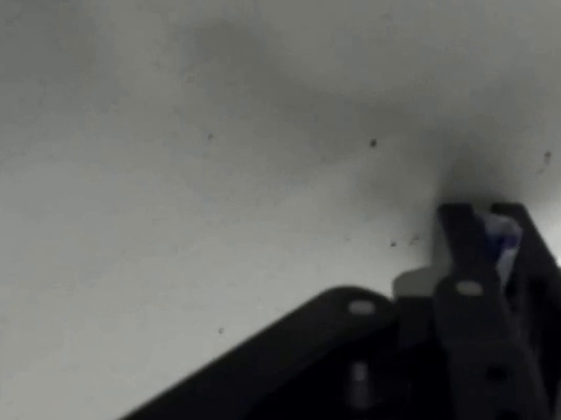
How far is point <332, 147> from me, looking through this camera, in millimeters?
168 millimeters
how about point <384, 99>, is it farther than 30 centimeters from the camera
no
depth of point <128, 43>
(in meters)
0.166 meters
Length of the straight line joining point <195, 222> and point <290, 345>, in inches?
2.9 inches
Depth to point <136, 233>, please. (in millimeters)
182 millimeters
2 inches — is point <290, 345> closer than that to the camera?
no
